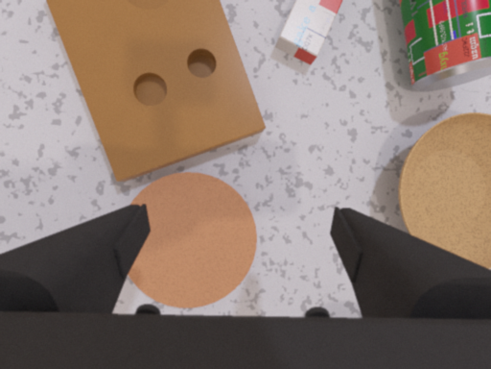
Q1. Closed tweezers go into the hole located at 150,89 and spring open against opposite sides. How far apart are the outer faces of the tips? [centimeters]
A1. 2.2 centimeters

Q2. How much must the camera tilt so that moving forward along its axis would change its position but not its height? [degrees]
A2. 85°

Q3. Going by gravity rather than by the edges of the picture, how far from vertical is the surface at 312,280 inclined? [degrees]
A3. 90°

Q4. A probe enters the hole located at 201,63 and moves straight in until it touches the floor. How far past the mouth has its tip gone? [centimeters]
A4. 1.0 centimeters

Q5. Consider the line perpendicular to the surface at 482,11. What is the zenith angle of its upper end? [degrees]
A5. 7°

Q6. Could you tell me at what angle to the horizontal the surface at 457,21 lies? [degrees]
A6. 36°

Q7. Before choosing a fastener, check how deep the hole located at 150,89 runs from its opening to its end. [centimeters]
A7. 0.7 centimeters

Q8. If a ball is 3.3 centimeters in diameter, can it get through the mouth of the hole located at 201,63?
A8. no

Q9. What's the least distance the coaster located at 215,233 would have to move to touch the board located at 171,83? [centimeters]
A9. 0.6 centimeters

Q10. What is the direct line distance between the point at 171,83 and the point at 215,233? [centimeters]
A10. 10.8 centimeters

